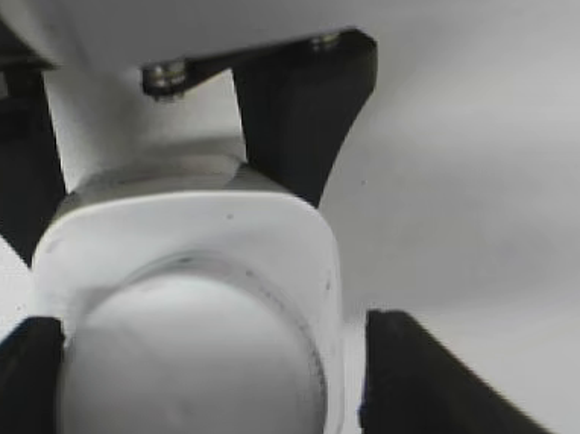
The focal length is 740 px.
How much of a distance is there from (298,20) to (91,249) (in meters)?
0.068

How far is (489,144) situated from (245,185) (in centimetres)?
11.5

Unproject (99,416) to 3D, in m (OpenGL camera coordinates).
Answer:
(-0.026, -0.028, -0.102)

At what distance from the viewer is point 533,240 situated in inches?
9.32

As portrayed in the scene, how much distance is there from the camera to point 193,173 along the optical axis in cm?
15.5

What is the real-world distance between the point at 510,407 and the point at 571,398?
0.546 feet

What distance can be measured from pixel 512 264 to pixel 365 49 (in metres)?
0.111

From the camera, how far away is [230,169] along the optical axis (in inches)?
6.52

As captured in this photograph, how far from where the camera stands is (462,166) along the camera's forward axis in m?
0.232

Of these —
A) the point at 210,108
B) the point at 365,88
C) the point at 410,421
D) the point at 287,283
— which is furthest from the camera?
the point at 210,108

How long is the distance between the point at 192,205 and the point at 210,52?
5.8cm

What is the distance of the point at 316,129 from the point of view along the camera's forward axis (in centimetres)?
15.7

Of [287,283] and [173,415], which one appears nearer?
[173,415]

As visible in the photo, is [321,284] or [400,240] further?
[400,240]

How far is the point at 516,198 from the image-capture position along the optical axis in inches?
9.24

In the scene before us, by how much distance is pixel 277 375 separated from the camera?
0.105m

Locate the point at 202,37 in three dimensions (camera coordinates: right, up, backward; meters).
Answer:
(-0.008, 0.017, -0.070)

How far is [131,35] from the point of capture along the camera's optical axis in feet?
0.224

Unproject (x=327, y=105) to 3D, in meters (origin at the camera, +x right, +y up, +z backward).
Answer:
(0.008, 0.023, -0.154)

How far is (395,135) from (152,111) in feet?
0.241

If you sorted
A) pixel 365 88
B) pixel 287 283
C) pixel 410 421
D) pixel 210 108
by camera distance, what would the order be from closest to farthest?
1. pixel 410 421
2. pixel 287 283
3. pixel 365 88
4. pixel 210 108

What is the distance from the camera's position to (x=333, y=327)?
13.4 centimetres

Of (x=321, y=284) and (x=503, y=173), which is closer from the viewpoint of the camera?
(x=321, y=284)
